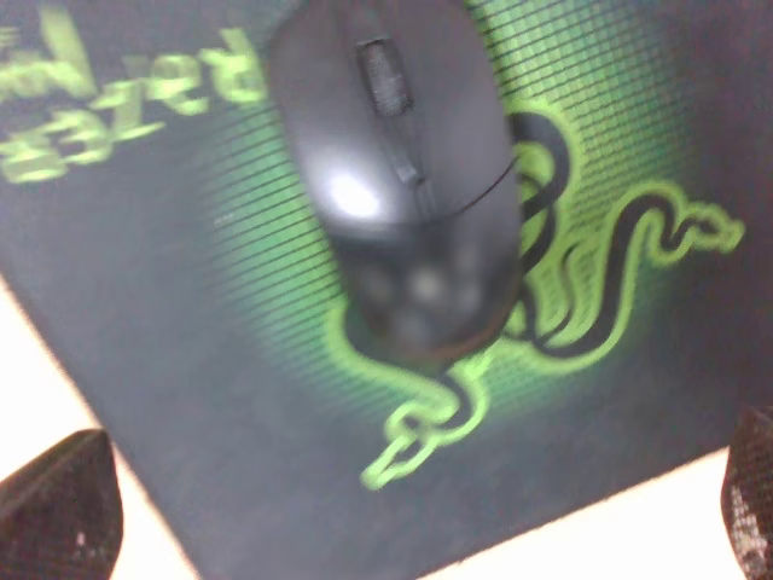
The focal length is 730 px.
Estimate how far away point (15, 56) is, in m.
0.186
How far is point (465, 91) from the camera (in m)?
0.186
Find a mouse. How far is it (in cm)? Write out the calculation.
Position in the image: (391, 168)
Edges: (313, 205), (510, 139)
Apparent span = √((510 − 313)² + (205 − 139)²) = 208 px
Actual span ≈ 5.4 cm
Distance from the camera = focal length × actual span ÷ apparent span = 730 × 5.4 ÷ 208 = 19.0 cm
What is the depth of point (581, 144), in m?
0.225
